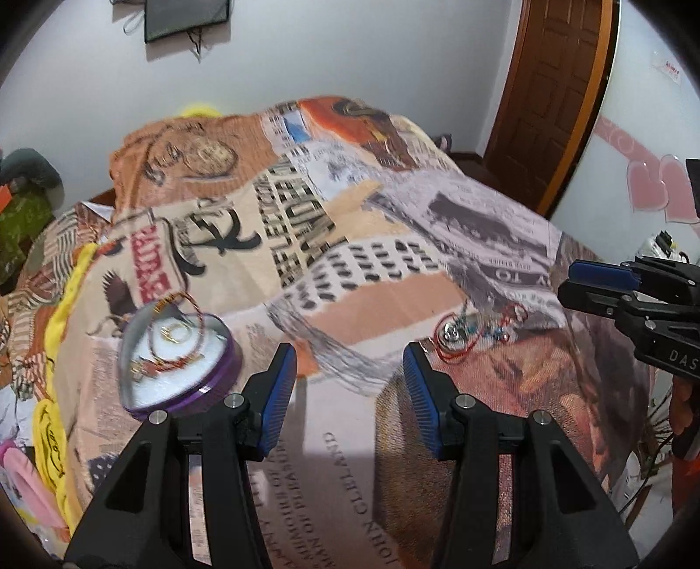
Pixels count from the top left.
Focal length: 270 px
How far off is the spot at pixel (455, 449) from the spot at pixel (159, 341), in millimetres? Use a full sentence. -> The vector from the spot at pixel (159, 341) to the spot at pixel (455, 449) has a length of 209 millimeters.
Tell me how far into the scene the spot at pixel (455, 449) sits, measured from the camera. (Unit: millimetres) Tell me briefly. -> The depth of the spot at pixel (455, 449) is 63 millimeters.
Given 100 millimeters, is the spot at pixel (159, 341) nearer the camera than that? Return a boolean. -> false
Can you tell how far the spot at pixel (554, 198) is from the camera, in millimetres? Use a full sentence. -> The spot at pixel (554, 198) is at a depth of 929 millimeters.
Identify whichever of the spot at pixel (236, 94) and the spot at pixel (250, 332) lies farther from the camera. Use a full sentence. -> Comparing how far the spot at pixel (236, 94) and the spot at pixel (250, 332) are from the camera, the farther is the spot at pixel (236, 94).
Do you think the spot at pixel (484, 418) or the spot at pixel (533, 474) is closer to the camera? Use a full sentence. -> Between the spot at pixel (484, 418) and the spot at pixel (533, 474), the lens is nearest to the spot at pixel (533, 474).
